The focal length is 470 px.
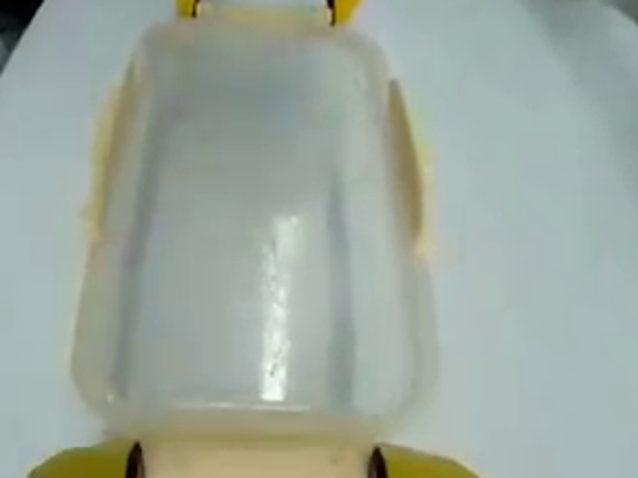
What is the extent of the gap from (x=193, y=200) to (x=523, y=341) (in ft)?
0.639

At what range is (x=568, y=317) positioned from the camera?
263 millimetres

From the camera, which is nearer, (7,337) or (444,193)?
(7,337)

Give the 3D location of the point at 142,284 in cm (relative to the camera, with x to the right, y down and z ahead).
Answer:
(-6.9, 1.8, 17.4)

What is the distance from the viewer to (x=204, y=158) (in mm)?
196

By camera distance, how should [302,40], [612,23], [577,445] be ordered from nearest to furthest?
[302,40], [577,445], [612,23]

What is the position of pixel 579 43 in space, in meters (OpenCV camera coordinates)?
(0.305, -0.219, 0.445)

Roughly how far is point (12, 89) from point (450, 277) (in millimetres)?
306

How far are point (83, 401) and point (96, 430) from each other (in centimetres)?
1.5

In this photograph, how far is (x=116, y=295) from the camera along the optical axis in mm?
172

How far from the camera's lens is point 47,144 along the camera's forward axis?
24.3 centimetres

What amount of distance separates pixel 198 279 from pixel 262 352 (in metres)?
0.038

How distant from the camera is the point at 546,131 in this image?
1.122 feet

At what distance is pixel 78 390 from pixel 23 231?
0.094m

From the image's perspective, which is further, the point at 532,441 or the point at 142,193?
the point at 532,441

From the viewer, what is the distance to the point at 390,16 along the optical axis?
368 mm

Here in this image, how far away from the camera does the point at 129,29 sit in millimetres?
302

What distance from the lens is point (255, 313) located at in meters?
0.178

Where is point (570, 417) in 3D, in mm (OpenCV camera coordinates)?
(150, 101, 232)

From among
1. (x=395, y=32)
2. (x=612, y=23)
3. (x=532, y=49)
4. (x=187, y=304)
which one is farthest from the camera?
(x=612, y=23)

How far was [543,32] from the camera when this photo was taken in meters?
0.431

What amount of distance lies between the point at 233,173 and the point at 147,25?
19.4cm
